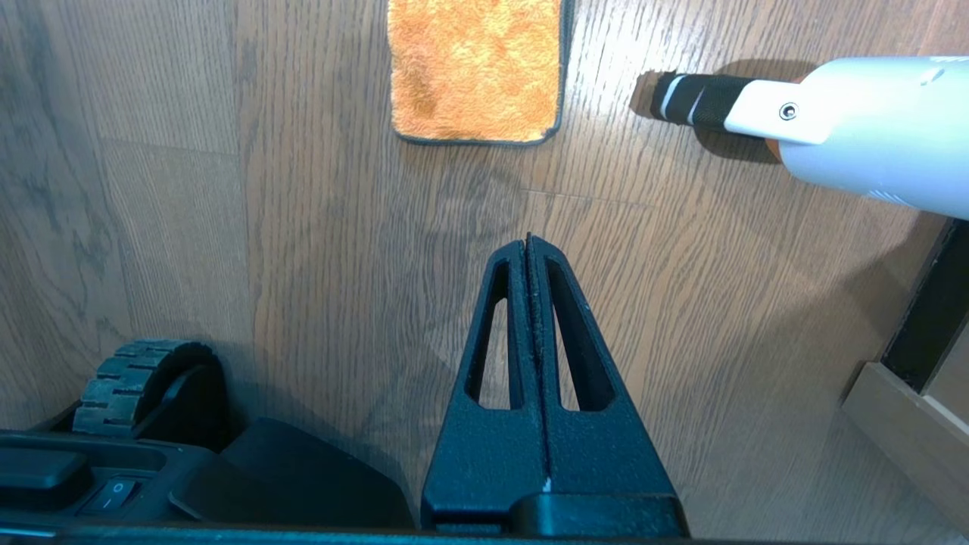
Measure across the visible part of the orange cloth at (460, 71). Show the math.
Actual size: about 13.4 cm
Opposite edges: (392, 71), (559, 71)
Size in pixels = 559 - 392 = 167 px
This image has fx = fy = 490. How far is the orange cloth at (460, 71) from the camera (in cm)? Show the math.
Depth = focal length * actual size / size in pixels = 490 * 13.4 / 167 = 39.3 cm
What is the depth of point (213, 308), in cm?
49.1
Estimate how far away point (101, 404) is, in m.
0.39
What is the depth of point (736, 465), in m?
0.53
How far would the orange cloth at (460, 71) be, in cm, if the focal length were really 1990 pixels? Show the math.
Depth = focal length * actual size / size in pixels = 1990 * 13.4 / 167 = 159.7 cm
